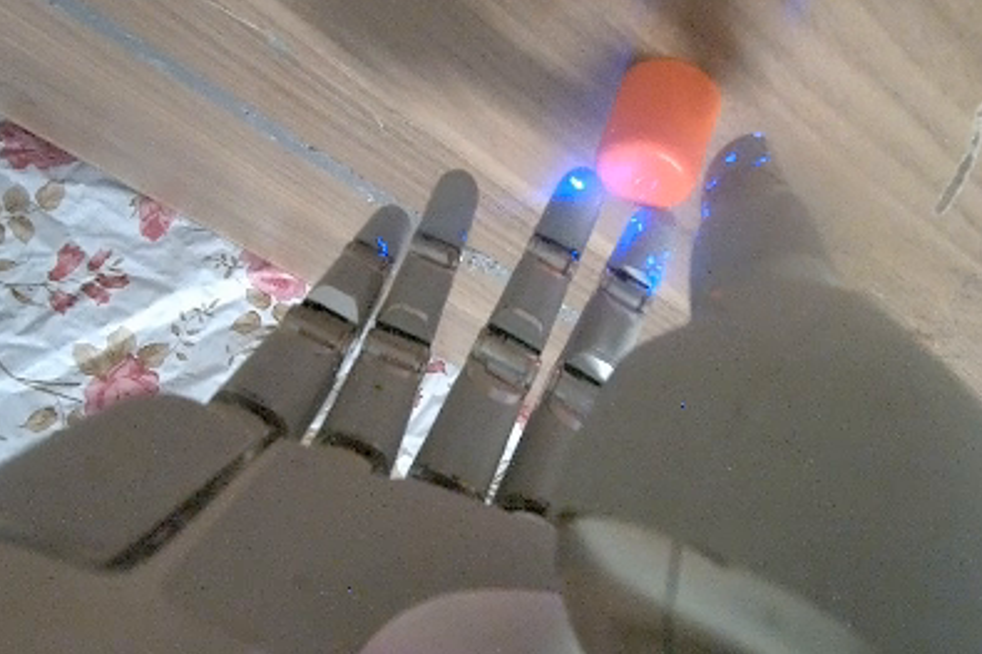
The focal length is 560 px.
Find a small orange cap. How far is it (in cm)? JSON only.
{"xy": [657, 125], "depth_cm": 12.6}
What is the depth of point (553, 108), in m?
0.174
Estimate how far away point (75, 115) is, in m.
0.350
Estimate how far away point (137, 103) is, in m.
0.294
